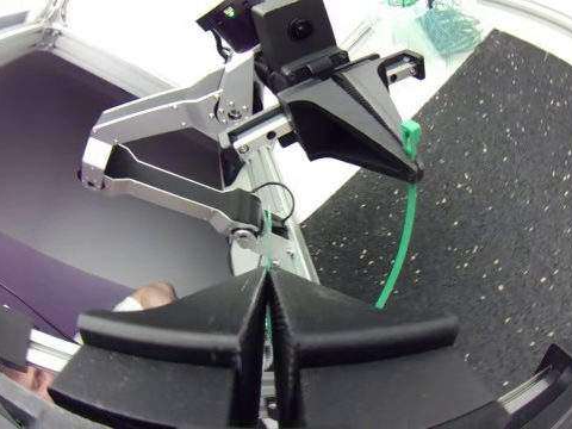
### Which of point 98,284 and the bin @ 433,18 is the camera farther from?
point 98,284

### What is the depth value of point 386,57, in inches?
6.7

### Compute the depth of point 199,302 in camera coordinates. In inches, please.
2.4

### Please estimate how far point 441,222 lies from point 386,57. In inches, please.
9.8

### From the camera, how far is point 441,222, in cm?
33.3

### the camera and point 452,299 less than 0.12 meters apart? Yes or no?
No.

